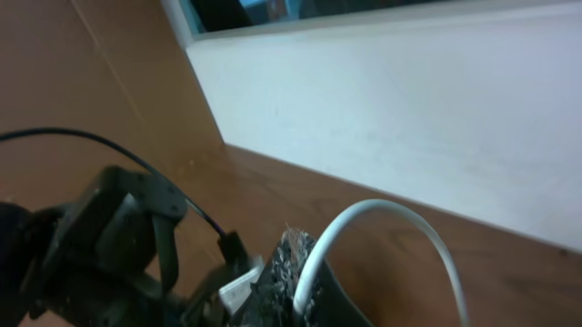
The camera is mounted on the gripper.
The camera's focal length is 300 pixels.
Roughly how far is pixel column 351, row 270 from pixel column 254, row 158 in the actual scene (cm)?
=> approximately 51.8 centimeters
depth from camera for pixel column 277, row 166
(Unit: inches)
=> approximately 34.6 inches
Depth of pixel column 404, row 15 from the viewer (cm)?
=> approximately 45.6 centimeters
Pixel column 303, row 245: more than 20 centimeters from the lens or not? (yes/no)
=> no
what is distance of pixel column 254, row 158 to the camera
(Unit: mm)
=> approximately 953 millimeters
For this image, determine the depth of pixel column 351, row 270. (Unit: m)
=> approximately 0.536 meters
